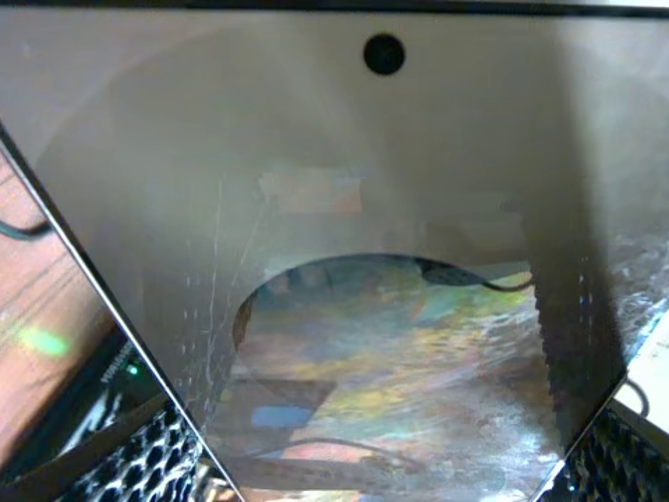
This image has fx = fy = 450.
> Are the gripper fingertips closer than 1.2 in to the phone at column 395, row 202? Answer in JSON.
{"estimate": false}
